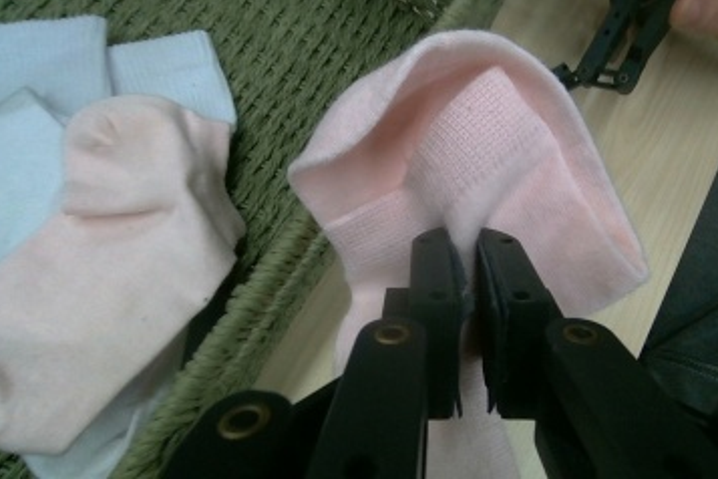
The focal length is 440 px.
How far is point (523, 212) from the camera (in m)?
0.130
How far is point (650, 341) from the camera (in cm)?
39.3
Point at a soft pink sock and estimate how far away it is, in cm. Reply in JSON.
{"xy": [105, 284], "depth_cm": 18.8}
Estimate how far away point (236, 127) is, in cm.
24.1
